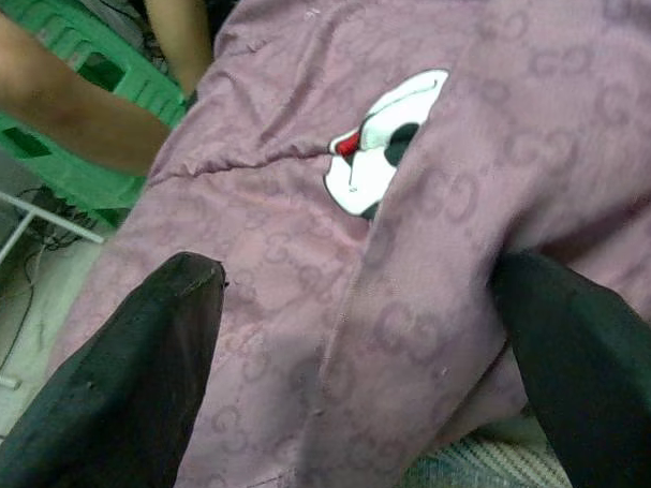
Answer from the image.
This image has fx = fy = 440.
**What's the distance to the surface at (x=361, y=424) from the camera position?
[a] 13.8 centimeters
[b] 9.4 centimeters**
b

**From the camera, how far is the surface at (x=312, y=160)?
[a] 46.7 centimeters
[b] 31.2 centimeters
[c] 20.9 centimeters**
c

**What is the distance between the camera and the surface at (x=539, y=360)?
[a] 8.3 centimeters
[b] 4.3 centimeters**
a

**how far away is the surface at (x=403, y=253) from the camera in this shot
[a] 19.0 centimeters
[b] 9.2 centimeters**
b

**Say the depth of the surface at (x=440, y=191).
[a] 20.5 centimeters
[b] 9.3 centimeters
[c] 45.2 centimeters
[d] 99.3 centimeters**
b

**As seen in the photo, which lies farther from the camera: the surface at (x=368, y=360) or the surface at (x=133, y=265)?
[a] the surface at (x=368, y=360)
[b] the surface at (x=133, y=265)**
b

